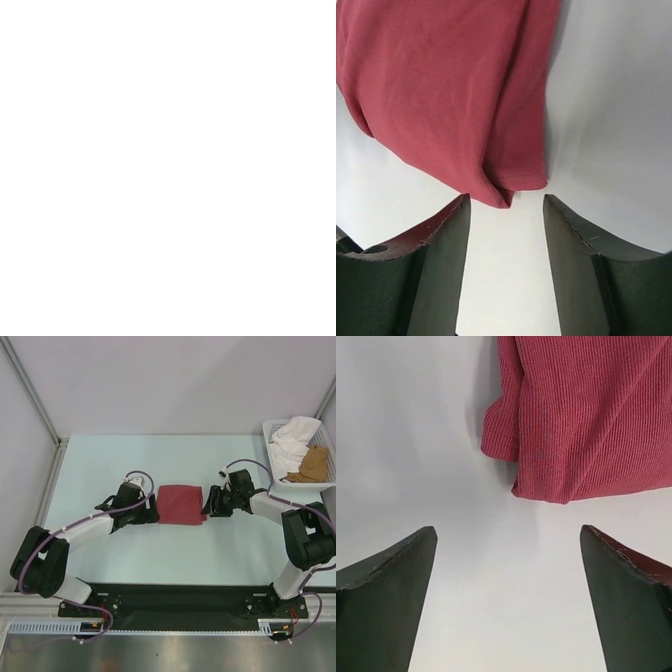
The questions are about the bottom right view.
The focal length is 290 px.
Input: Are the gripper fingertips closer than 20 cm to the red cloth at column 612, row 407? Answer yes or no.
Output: yes
